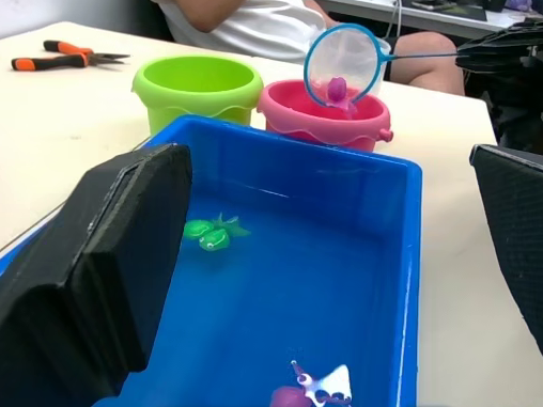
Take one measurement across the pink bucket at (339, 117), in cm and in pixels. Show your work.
Physical size ~ 10.7 cm
Edges: (260, 101), (389, 128)
Size in pixels = sqrt((389 - 260)**2 + (128 - 101)**2) = 132 px
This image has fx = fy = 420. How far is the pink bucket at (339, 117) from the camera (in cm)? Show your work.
Depth = focal length * physical size / size in pixels = 420 * 10.7 / 132 = 34.0 cm
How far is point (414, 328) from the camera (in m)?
0.193
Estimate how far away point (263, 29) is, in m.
0.878
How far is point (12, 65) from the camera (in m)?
0.568
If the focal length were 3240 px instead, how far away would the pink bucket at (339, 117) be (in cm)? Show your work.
Depth = focal length * physical size / size in pixels = 3240 * 10.7 / 132 = 262.6 cm
